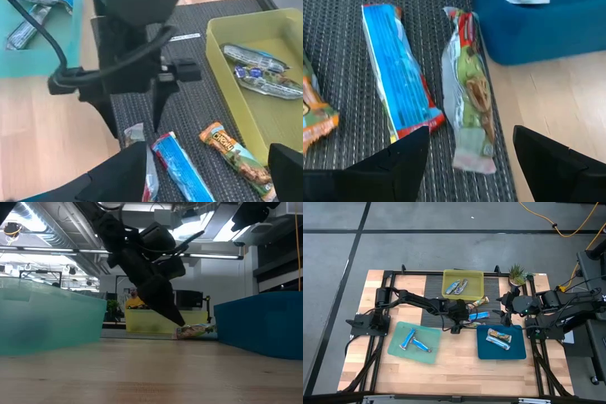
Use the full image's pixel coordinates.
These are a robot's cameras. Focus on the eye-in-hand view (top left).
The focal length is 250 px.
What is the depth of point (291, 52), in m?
0.48
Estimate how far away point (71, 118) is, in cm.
38.4
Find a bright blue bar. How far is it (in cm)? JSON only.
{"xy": [185, 176], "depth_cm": 33.6}
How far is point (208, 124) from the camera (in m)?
0.40
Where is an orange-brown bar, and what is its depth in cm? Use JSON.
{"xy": [237, 159], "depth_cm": 35.5}
